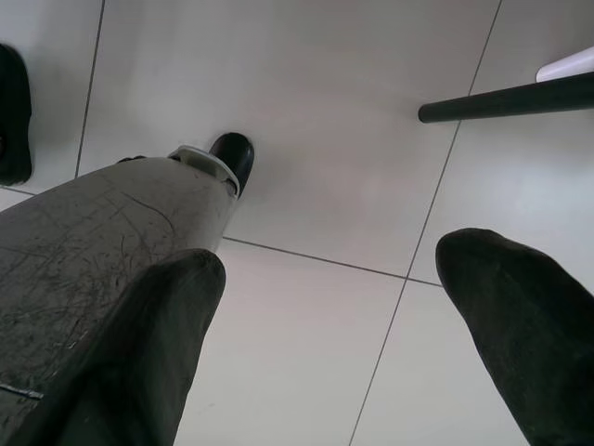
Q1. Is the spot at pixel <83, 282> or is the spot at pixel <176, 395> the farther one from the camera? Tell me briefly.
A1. The spot at pixel <83, 282>, it's more distant.

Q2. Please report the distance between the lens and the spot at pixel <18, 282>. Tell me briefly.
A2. 91 mm, roughly.

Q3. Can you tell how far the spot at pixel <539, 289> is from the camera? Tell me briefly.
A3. Maybe 66 mm.

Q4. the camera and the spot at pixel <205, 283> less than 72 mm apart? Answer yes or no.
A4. No.

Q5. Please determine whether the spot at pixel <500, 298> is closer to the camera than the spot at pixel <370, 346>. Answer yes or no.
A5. Yes.

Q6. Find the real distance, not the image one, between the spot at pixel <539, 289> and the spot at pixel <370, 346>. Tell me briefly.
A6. Straight line: 686 mm.

